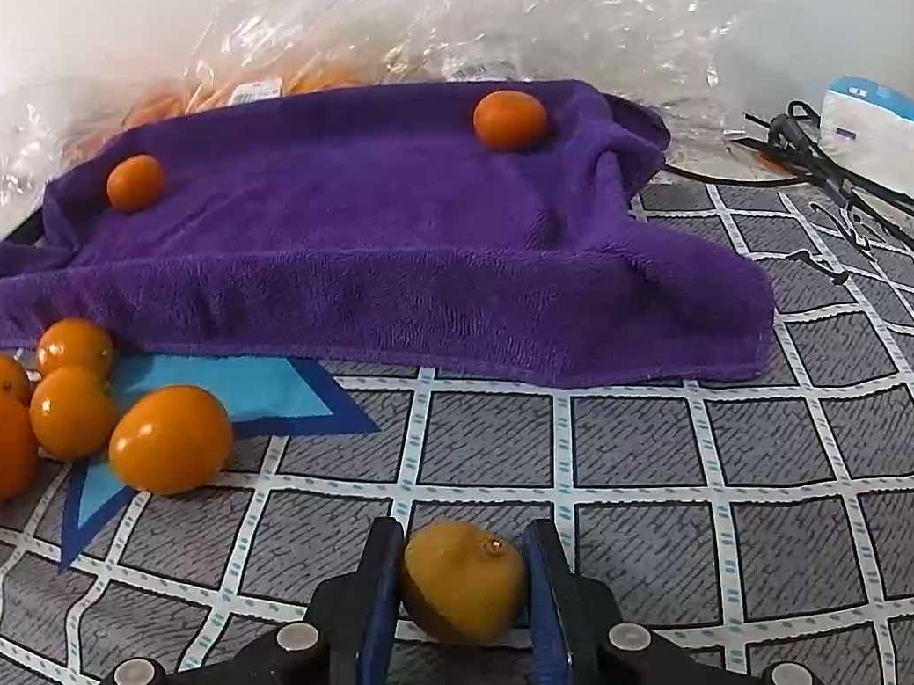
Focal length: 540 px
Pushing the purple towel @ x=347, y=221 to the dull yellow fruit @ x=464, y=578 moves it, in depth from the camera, closer
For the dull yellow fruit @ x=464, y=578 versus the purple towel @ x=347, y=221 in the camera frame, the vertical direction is down.
